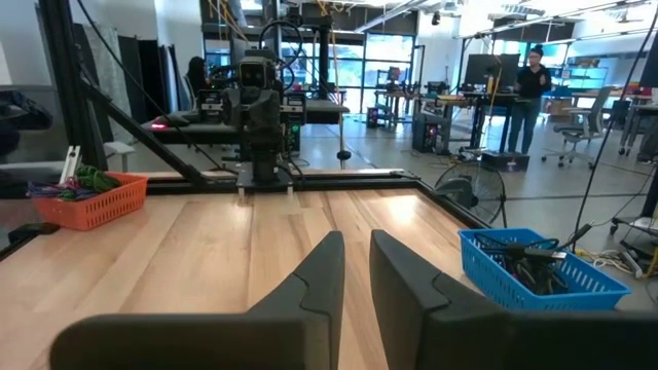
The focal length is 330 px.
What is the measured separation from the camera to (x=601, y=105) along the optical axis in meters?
4.724

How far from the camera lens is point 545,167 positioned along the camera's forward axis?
15.276 feet

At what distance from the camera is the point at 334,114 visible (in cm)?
129.6

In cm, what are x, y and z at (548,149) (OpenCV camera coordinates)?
(348.7, -57.9, 519.0)

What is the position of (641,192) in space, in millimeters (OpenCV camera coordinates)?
(3377, 68, 3542)

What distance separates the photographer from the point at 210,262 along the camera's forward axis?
18.26 inches

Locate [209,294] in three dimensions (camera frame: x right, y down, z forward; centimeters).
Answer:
(-14.0, 12.9, 39.6)

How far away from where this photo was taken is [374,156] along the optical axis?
15.535 feet

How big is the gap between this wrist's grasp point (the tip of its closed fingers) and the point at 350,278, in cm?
34.6

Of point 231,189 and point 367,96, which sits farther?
point 367,96

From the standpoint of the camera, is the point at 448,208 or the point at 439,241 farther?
the point at 448,208

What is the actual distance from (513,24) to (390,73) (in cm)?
193.4

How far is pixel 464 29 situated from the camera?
202.15 inches

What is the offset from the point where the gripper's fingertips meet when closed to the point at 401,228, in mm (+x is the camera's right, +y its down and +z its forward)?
(123, 57, 485)

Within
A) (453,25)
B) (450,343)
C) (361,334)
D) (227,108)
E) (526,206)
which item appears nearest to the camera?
(450,343)

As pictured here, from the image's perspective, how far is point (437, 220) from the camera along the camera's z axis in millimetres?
635

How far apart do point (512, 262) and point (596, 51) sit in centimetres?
635.5

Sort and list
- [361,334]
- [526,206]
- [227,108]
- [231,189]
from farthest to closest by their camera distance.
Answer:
[526,206] > [231,189] > [227,108] > [361,334]

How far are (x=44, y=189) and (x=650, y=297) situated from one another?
8.756 ft

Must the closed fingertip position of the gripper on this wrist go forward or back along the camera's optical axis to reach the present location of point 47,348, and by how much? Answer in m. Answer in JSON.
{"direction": "forward", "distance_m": 0.199}

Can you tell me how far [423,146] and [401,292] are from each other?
17.462 ft

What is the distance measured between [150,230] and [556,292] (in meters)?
0.584

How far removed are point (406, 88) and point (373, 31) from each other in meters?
1.035

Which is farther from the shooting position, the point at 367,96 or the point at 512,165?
the point at 367,96

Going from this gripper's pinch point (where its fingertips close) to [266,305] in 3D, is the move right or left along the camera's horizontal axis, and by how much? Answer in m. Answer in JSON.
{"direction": "left", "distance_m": 0.021}

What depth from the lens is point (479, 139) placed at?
4.865 meters

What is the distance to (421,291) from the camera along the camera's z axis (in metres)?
0.066
